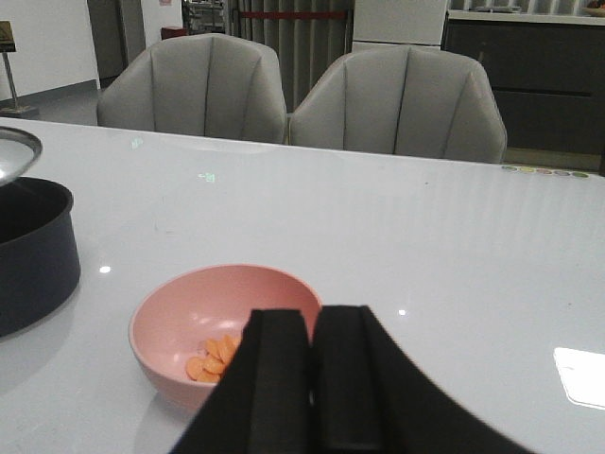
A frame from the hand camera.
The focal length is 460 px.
Input: What's the difference between how far the surface at (305, 198) is and how far the surface at (24, 232) is from the camera?
Output: Roughly 169 millimeters farther from the camera.
Input: The surface at (172, 117) from the surface at (392, 162), distance?
Output: It's about 663 millimeters.
Input: What is the depth value of the surface at (331, 113)?
Output: 1118 millimeters.
Input: depth of the surface at (392, 162)
Output: Roughly 830 millimeters from the viewpoint.
Input: Please report the distance between the lens and the surface at (172, 117).
Output: Depth: 1232 millimeters.
Input: Give the depth of the surface at (271, 412) relative to the camera.
Output: That's 78 millimeters.
